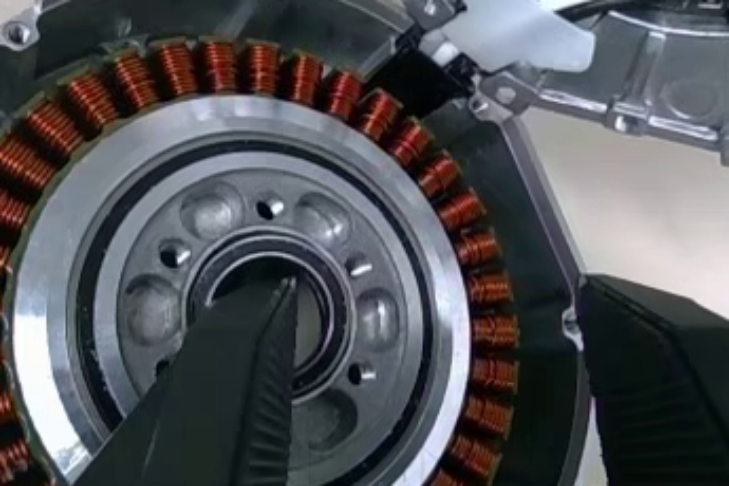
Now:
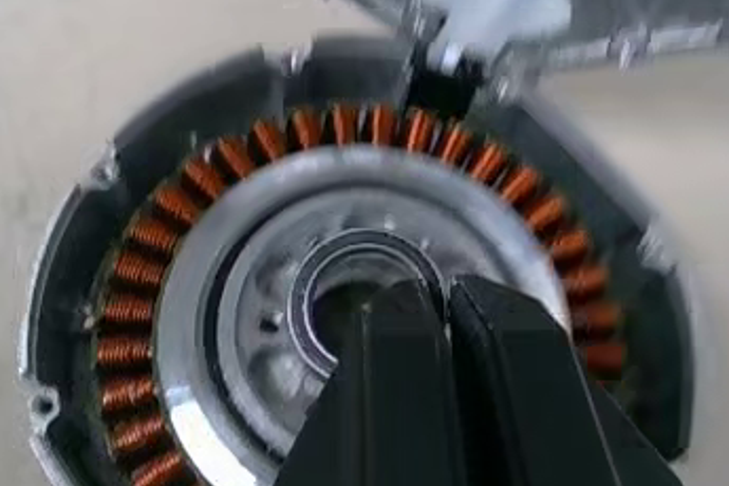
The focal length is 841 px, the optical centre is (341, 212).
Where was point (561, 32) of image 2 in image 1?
[570, 74]
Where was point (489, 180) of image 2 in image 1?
[431, 196]
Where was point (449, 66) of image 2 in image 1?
[441, 58]
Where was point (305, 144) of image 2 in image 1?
[258, 86]
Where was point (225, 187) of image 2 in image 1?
[156, 100]
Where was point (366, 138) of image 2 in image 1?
[324, 104]
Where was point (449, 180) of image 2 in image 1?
[394, 182]
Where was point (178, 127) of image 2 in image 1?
[118, 8]
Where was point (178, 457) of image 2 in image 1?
[9, 403]
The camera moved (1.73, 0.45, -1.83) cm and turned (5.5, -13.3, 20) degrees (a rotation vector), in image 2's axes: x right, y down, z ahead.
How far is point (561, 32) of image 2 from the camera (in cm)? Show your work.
Same point in image 1: (570, 74)
Lens distortion: small
Corrected for the turn = (570, 74) rotated by (-5.5, 13.3, -20) degrees = (734, 36)
Shift in x = 734 - 561 = 173 px
Pixels from centre = 734 - 341 = 393 px
Depth = (focal length · move right - pixels from centre · move ahead) / shift = (841 · 1.73 - 393 · (-1.83)) / 173 = (1454.93 - (-719.19)) / 173 = 2174.12 / 173 = 12.6 cm
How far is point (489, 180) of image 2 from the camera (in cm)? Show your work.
Same point in image 1: (431, 196)
Lens distortion: small
Corrected for the turn = (431, 196) rotated by (-5.5, 13.3, -20) degrees = (636, 210)
Shift in x = 636 - 489 = 147 px
Pixels from centre = 636 - 341 = 295 px
Depth = (focal length · move right - pixels from centre · move ahead) / shift = (841 · 1.73 - 295 · (-1.83)) / 147 = (1454.93 - (-539.85)) / 147 = 1994.78 / 147 = 13.6 cm
